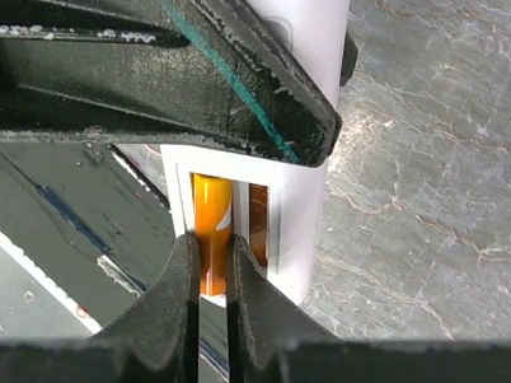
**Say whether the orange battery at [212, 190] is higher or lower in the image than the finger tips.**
higher

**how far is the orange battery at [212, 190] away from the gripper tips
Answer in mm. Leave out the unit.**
26

